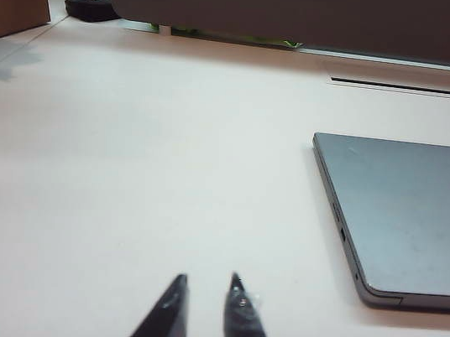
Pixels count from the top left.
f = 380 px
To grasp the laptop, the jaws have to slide right.
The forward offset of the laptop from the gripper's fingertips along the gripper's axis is 20.6 centimeters.
